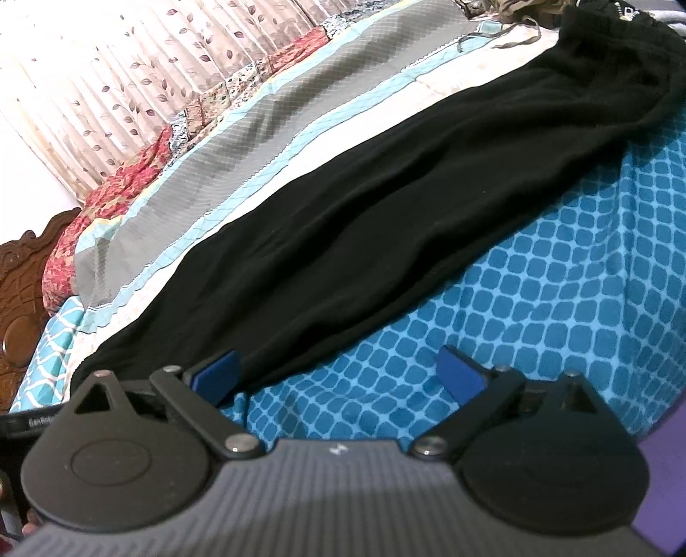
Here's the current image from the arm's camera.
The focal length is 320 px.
What's farther from the viewpoint: pixel (94, 147) or pixel (500, 125)?
pixel (94, 147)
What distance is pixel (379, 322) from the camera at? (in inches) Leave out the unit.
7.0
Is it pixel (100, 166) or pixel (371, 185) that's farther from the camera?
pixel (100, 166)
Say the depth of pixel (380, 39). (in inches) Leave out the unit.
18.9
Please tell me the depth of pixel (393, 231) as seen from the camera. (in inches) Leave out the unit.
7.6
